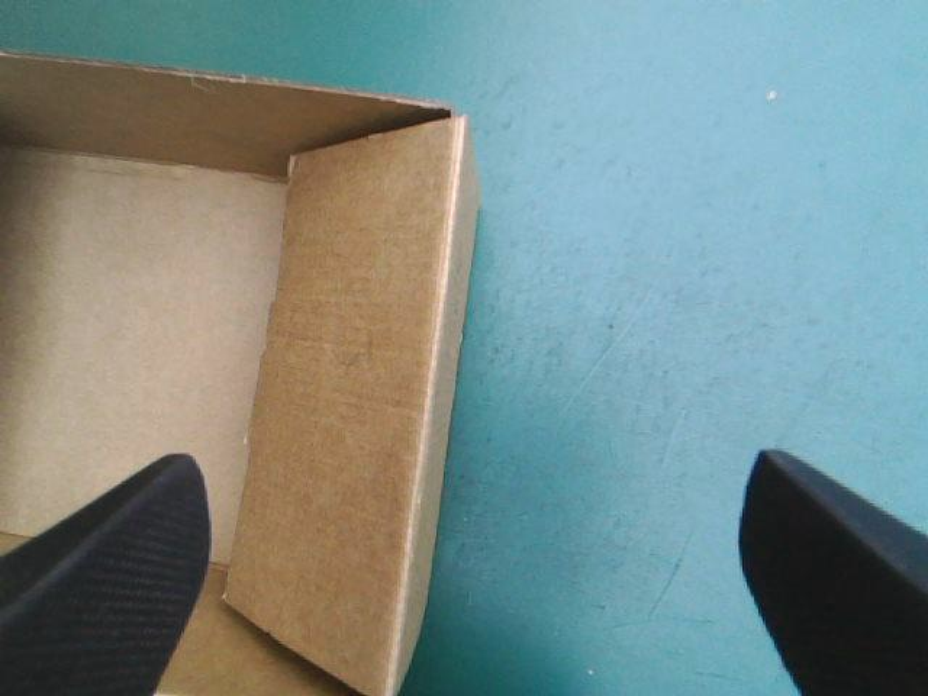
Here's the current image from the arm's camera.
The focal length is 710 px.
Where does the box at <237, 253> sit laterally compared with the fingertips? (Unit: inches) Roughly 4.2 inches left.
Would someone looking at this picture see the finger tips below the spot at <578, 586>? No.
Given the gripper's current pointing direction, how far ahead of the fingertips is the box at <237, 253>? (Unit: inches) The box at <237, 253> is 8.6 inches ahead.
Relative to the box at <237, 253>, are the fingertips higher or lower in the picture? The fingertips are lower in the picture.
